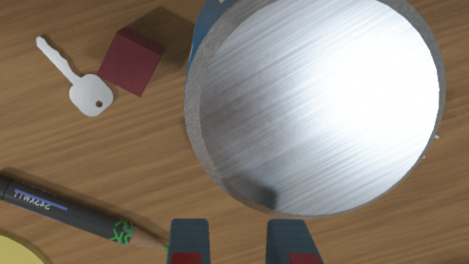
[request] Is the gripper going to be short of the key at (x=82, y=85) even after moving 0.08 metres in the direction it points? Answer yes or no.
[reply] Yes
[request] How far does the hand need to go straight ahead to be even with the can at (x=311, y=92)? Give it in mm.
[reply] Around 8 millimetres
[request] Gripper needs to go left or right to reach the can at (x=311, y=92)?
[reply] Right
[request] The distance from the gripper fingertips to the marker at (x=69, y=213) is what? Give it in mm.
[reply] Around 162 millimetres
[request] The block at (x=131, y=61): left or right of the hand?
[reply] Left
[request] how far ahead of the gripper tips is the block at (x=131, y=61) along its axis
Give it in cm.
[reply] Around 10.7 centimetres
